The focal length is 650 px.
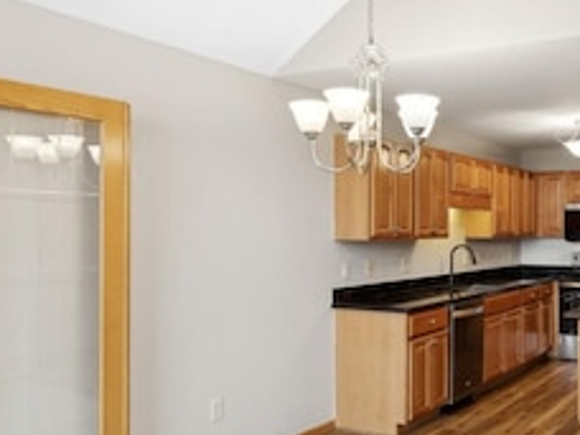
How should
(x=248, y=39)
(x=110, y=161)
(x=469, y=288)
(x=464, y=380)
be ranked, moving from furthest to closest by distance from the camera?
(x=469, y=288), (x=464, y=380), (x=248, y=39), (x=110, y=161)

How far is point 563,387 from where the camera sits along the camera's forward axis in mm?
5393

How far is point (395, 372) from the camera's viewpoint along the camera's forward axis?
4.49m

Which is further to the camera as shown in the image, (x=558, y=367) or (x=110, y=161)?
(x=558, y=367)

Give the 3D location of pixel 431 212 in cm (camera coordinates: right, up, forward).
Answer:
(123, 4, 546)

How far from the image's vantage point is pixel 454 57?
3495mm

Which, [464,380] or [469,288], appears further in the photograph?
[469,288]

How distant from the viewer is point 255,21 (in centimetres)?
386

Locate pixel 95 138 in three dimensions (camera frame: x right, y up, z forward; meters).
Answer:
(-0.83, 0.37, 3.43)

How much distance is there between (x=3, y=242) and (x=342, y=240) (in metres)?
2.28

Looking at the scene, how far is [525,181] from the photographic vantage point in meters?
6.96

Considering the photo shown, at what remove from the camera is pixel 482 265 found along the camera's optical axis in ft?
22.4

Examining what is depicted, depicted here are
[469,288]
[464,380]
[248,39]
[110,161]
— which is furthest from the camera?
[469,288]

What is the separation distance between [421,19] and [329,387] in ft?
8.76

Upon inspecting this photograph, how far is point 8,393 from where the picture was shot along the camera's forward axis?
3.27 m

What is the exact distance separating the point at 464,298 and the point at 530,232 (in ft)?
7.87

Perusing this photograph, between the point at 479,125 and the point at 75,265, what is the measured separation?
12.5 feet

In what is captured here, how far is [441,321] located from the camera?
4811 millimetres

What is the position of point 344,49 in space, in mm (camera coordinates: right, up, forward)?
(358, 979, 3888)

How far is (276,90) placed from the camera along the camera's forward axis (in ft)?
14.5

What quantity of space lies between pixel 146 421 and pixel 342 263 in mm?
1806

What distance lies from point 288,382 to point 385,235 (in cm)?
124

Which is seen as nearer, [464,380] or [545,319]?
[464,380]
